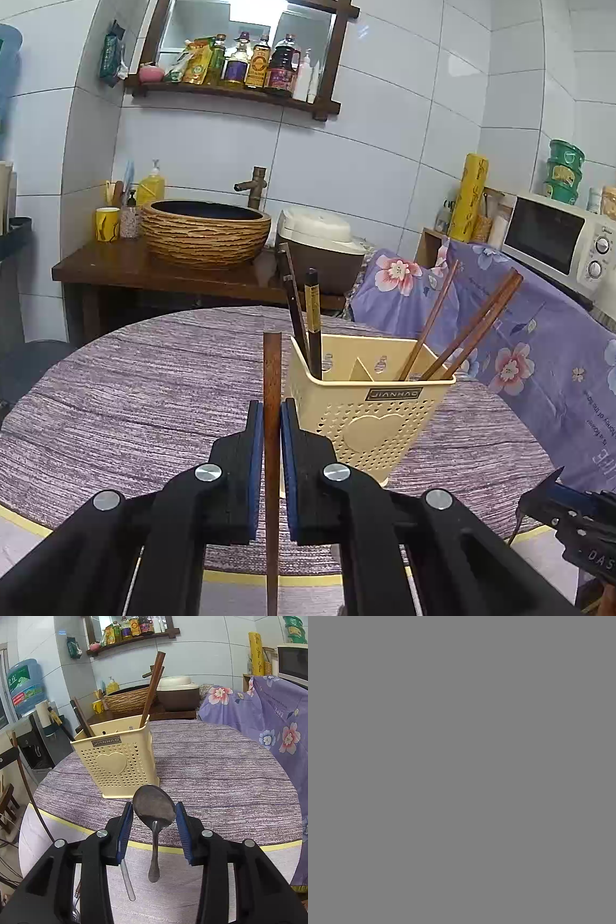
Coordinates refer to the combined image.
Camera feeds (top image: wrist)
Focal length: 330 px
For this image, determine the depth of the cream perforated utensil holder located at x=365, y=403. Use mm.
248
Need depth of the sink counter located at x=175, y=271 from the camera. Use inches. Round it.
31
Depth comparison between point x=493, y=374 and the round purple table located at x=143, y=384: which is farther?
point x=493, y=374
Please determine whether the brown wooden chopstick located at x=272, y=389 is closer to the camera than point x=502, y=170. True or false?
True.
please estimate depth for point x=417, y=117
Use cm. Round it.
116
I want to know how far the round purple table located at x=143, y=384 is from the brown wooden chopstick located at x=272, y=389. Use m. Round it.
0.35
